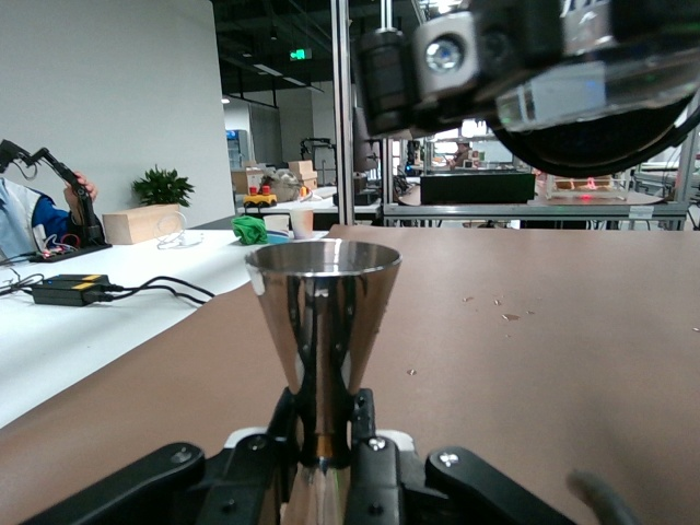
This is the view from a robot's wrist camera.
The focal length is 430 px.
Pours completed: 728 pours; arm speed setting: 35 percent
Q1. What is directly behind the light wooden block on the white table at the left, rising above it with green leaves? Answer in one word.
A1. Plant

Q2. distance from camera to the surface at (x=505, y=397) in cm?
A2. 39.1

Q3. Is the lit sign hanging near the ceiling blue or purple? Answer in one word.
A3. Green

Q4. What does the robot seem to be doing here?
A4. It seems to be holding a shiny metal jigger upright in its gripper, perhaps to measure or pour a liquid.

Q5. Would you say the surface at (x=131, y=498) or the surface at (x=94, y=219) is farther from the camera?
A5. surface at (x=94, y=219)

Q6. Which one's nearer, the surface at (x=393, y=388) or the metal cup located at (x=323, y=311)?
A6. metal cup located at (x=323, y=311)

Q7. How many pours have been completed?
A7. 728 pours have been completed.

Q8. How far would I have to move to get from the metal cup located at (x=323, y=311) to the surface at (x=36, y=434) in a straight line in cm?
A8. 38.4

